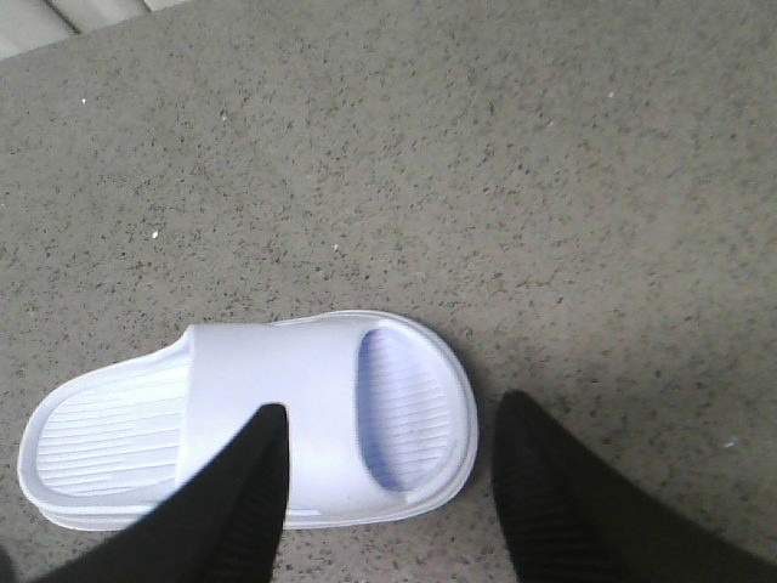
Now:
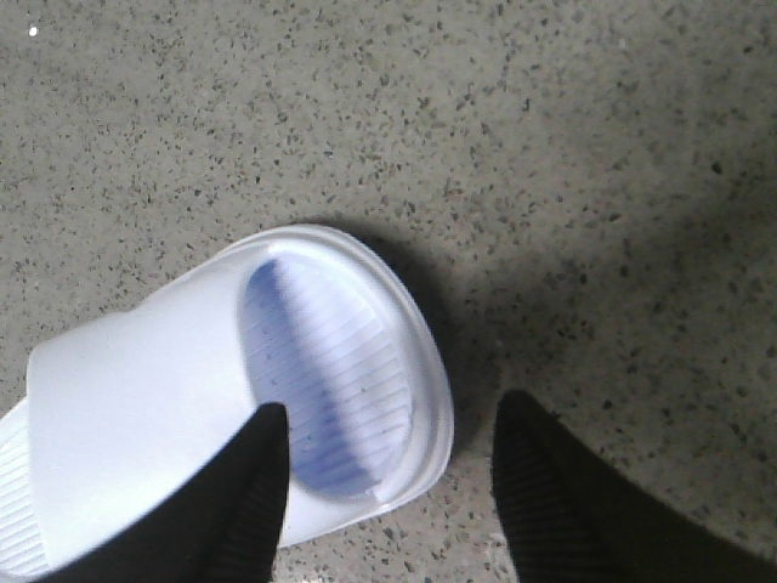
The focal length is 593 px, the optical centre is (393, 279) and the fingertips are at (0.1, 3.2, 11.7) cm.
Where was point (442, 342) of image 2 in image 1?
[479, 413]
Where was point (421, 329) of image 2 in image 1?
[470, 401]
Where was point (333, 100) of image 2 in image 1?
[438, 250]
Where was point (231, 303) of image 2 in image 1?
[350, 345]
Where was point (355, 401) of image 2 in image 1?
[402, 437]
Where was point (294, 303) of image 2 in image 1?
[379, 361]
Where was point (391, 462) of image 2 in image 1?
[421, 480]
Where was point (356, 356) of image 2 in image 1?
[413, 408]
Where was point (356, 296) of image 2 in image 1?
[429, 370]
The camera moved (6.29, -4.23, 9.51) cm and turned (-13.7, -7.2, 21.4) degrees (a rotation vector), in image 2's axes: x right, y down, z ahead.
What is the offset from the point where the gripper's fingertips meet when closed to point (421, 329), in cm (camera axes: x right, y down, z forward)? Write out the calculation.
In image 1: (470, 401)
Lens distortion: small
With the camera's turn undone = (470, 401) rotated by (13.7, 7.2, -21.4) degrees = (558, 211)
Disparity in x = 558 − 421 = 137 px
Pixels from centre = 558 − 393 = 165 px
Depth = (focal length × move right − pixels from centre × move ahead) / disparity = (593 × 6.29 − 165 × 9.51) / 137 = (3729.97 − 1569.15) / 137 = 2160.82 / 137 = 15.8 cm
Right of the camera = (x − centre x) × depth / focal length = (421 − 393) × 15.8 / 593 = 0.7 cm
Down from the camera = (y − centre y) × depth / focal length = (329 − 279) × 15.8 / 593 = 1.3 cm
From the fingertips = (right, down, depth) − fingertips = (0.7, 1.3, 15.8) − (0.1, 3.2, 11.7) = (0.6, -1.9, 4.1) cm
Would the fingertips close on that exact spot? no
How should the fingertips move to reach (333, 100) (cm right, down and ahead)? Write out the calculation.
In image 1: (438, 250)
Lens distortion: small
With the camera's turn undone = (438, 250) rotated by (13.7, 7.2, -21.4) degrees = (474, 75)
Disparity in x = 474 − 333 = 141 px
Pixels from centre = 474 − 393 = 81 px
Depth = (focal length × move right − pixels from centre × move ahead) / disparity = (593 × 6.29 − 81 × 9.51) / 141 = (3729.97 − 770.31) / 141 = 2959.66 / 141 = 21.0 cm
Right of the camera = (x − centre x) × depth / focal length = (333 − 393) × 21.0 / 593 = -2.1 cm
Down from the camera = (y − centre y) × depth / focal length = (100 − 279) × 21.0 / 593 = -6.3 cm
From the fingertips = (right, down, depth) − fingertips = (-2.1, -6.3, 21.0) − (0.1, 3.2, 11.7) = (-2.2, -9.5, 9.3) cm
Would the fingertips close on that exact spot? no
